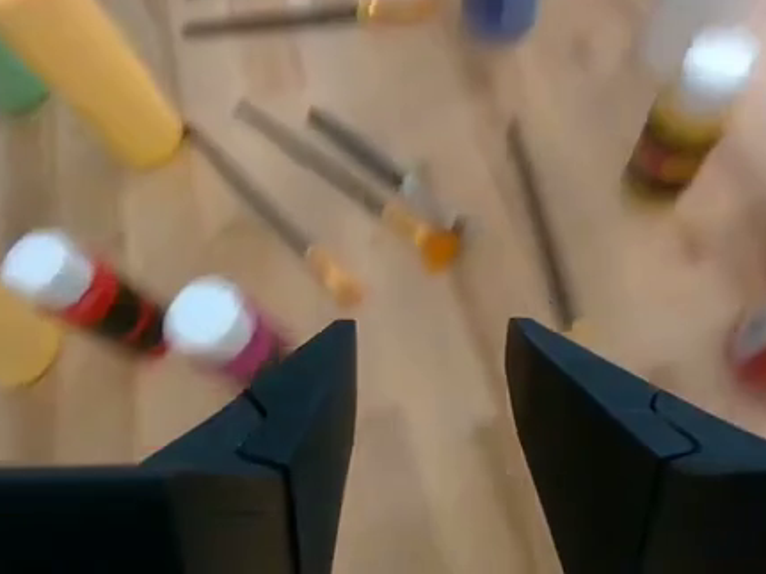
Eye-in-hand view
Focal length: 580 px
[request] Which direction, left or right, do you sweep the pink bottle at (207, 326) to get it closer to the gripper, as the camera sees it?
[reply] Right.
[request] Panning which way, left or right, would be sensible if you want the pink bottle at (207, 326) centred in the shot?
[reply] Left.
